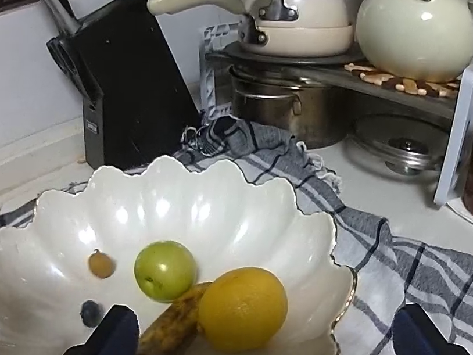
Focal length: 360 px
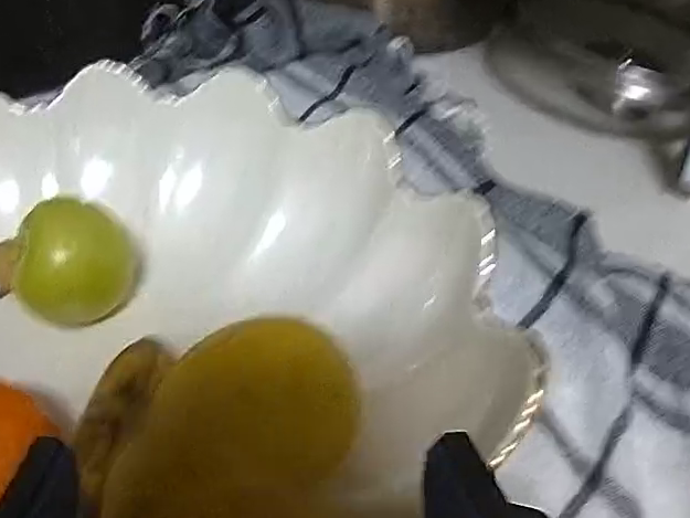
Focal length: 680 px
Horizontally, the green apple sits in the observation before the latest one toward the left.
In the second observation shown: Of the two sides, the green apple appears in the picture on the left.
